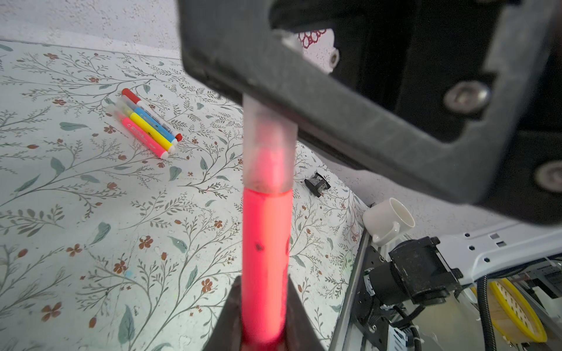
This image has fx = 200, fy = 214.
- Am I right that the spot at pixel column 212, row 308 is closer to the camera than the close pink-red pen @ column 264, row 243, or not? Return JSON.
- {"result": false}
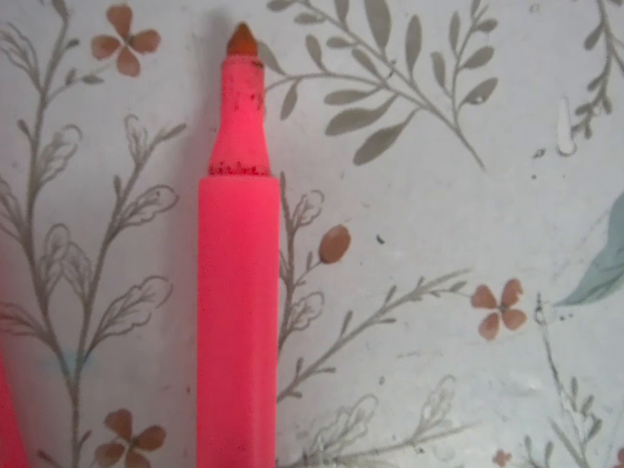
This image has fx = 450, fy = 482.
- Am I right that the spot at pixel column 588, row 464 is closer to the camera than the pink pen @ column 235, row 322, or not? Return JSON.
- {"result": false}
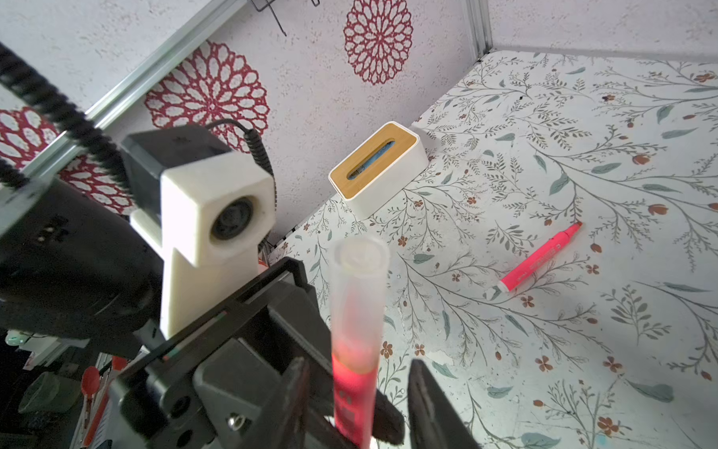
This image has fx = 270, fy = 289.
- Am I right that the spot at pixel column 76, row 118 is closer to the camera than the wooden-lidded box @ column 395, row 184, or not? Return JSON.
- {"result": true}
